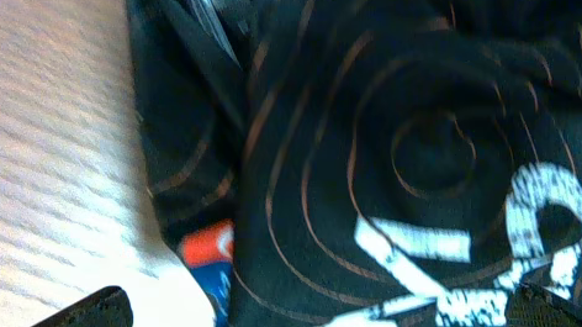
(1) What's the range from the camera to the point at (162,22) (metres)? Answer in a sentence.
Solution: I'd estimate 0.109m.
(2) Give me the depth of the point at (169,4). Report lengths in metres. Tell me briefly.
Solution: Roughly 0.107m.
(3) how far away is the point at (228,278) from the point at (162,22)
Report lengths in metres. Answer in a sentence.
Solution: The distance is about 0.071m.
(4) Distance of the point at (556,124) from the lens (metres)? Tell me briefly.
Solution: Around 0.118m.
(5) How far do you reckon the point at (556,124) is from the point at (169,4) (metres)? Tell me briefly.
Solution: Looks like 0.118m.
